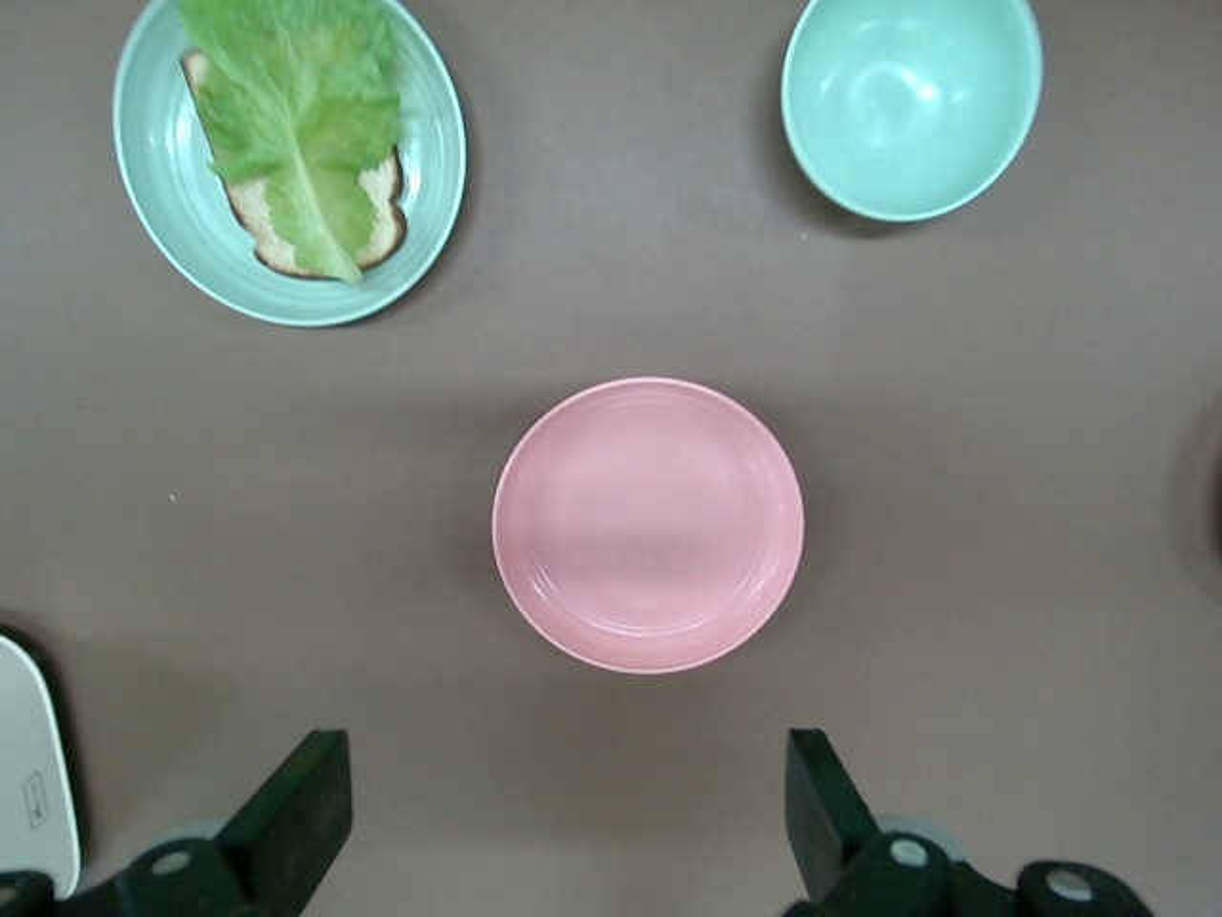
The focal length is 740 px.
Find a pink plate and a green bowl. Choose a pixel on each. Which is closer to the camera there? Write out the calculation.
Pink plate: pixel (646, 514), depth ≈ 49.3 cm
Green bowl: pixel (909, 96), depth ≈ 42.2 cm
Comparison: 42.2 < 49.3
Closer: green bowl
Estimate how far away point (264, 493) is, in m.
0.494
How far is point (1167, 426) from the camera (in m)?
0.480
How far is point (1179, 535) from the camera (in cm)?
49.8
